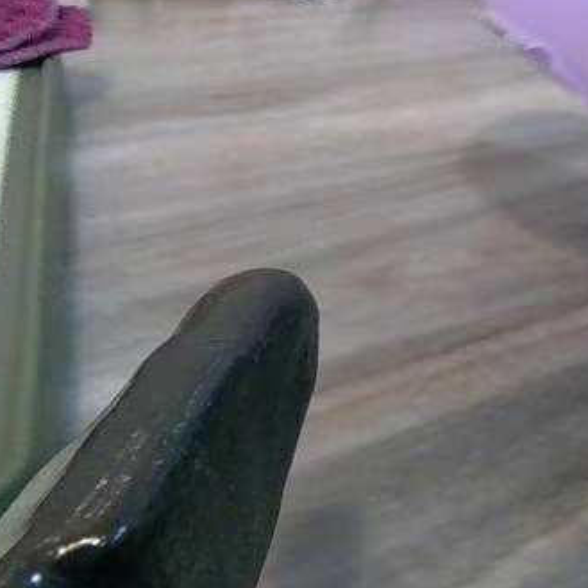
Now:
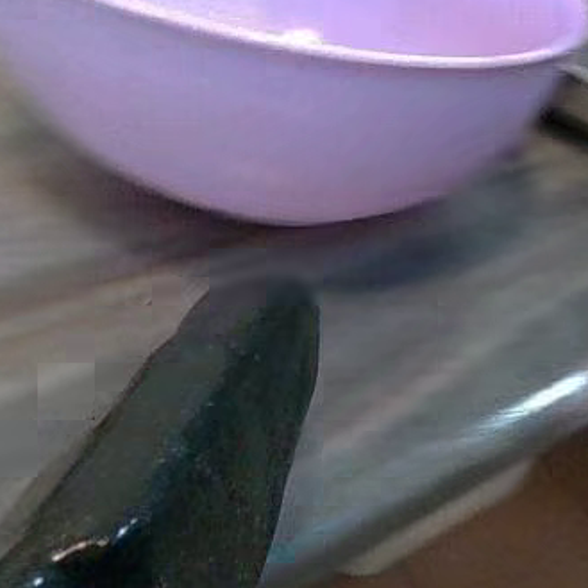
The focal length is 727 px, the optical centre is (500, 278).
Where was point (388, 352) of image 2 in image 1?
out of view
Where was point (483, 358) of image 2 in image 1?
out of view
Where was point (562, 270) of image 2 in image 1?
out of view
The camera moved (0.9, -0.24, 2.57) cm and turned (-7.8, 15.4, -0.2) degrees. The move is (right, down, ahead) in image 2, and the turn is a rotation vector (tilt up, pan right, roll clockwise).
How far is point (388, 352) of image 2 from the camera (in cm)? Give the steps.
Same point in image 1: out of view, so can't triangulate
Depth ≈ 16.6 cm
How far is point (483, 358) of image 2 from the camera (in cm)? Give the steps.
Same point in image 1: out of view, so can't triangulate
Depth ≈ 17.4 cm
